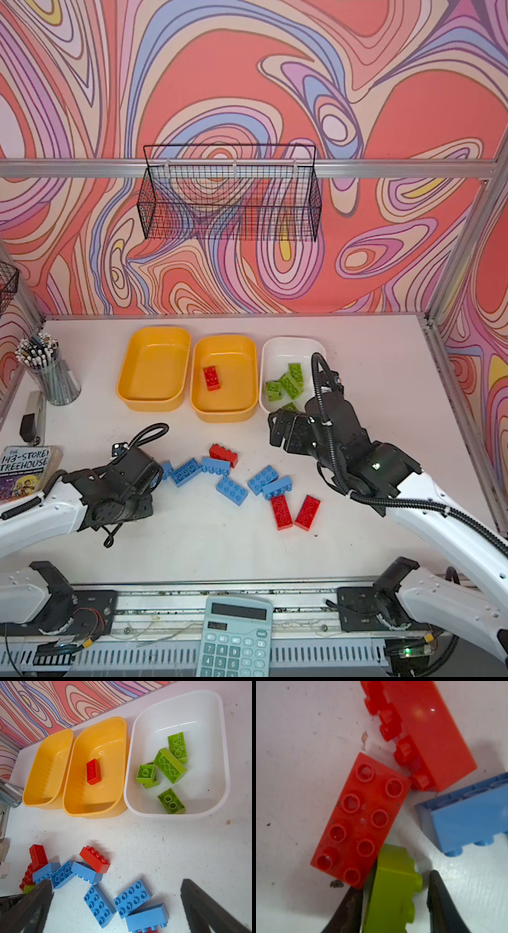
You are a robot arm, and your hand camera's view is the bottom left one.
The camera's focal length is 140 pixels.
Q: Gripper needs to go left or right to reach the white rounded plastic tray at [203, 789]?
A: right
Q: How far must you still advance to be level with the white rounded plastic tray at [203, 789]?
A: 19.0 centimetres
